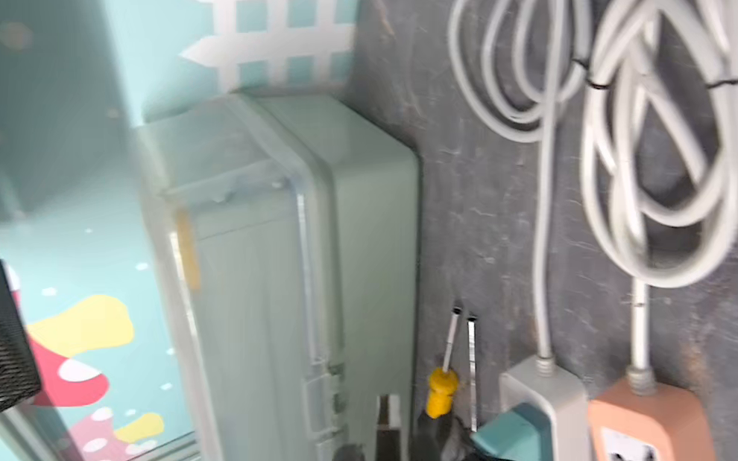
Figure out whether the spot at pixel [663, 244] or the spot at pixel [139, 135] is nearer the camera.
The spot at pixel [663, 244] is closest.
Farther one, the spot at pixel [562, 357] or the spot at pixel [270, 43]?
The spot at pixel [270, 43] lies farther out.
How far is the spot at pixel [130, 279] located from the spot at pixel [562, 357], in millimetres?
Approximately 508mm.
